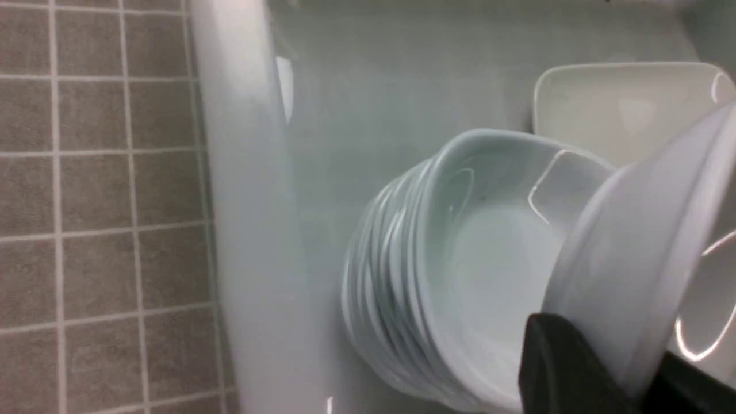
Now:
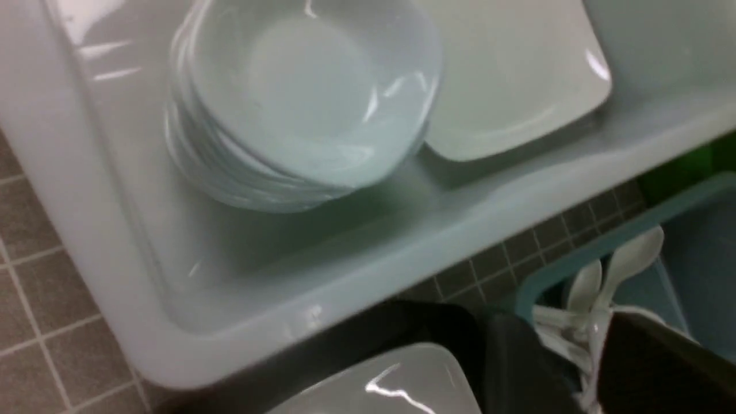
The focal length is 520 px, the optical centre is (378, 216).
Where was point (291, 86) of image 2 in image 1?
[502, 276]
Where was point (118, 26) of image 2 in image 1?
[310, 165]
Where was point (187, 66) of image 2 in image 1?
[408, 247]
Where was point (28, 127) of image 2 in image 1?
[249, 309]
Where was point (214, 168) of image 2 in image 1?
[401, 353]
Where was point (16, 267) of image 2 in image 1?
[153, 404]
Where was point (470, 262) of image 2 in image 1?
out of view
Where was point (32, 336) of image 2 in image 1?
out of view
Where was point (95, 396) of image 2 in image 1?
out of view
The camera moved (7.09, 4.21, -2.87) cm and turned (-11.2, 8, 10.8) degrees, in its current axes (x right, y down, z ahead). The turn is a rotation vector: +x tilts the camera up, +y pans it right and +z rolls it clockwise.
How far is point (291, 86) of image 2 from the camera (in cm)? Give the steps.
Match in image 1: (502, 276)
Lens distortion: small
Corrected for the turn = (502, 276) rotated by (11.2, -8, -10.8) degrees = (427, 157)
Parallax in x = 427 - 291 = 136 px
Pixels from centre = 427 - 378 = 49 px
Depth = (focal length * move right - pixels from centre * move ahead) / parallax = (520 * 7.09 - 49 * (-2.87)) / 136 = (3686.8 - (-140.63)) / 136 = 3827.43 / 136 = 28.1 cm
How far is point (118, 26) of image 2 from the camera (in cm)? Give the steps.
Match in image 1: (310, 165)
Lens distortion: small
Corrected for the turn = (310, 165) rotated by (11.2, -8, -10.8) degrees = (211, 78)
Parallax in x = 211 - 118 = 93 px
Pixels from centre = 211 - 378 = -167 px
Depth = (focal length * move right - pixels from centre * move ahead) / parallax = (520 * 7.09 - (-167) * (-2.87)) / 93 = (3686.8 - 479.29) / 93 = 3207.51 / 93 = 34.5 cm
